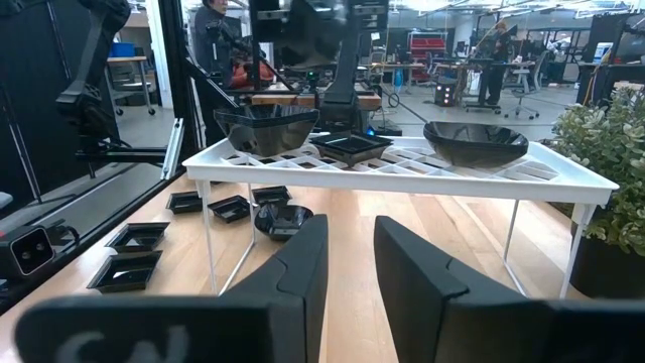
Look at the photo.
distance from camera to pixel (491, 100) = 401 cm
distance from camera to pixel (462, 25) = 380 cm
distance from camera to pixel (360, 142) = 33 cm
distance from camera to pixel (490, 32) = 379 cm
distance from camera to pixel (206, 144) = 77 cm
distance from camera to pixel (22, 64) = 204 cm
